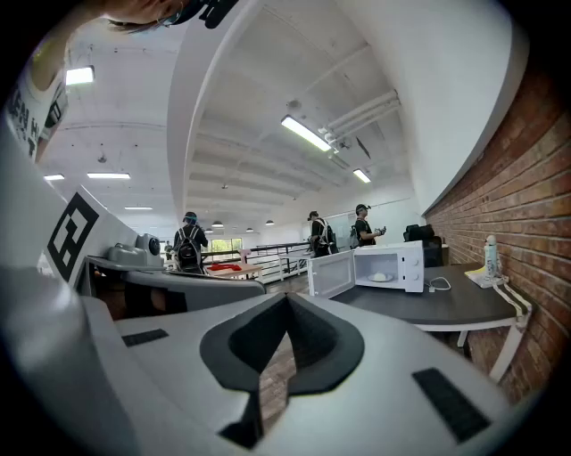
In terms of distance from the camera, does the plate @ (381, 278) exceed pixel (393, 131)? no
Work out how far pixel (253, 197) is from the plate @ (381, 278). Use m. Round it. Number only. 5.6
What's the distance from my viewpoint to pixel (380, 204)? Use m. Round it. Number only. 4.4
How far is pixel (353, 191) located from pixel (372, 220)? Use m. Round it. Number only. 1.4
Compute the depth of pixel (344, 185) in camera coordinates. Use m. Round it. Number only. 5.4
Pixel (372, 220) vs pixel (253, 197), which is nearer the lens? pixel (372, 220)
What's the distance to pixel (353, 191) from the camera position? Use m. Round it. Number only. 5.1
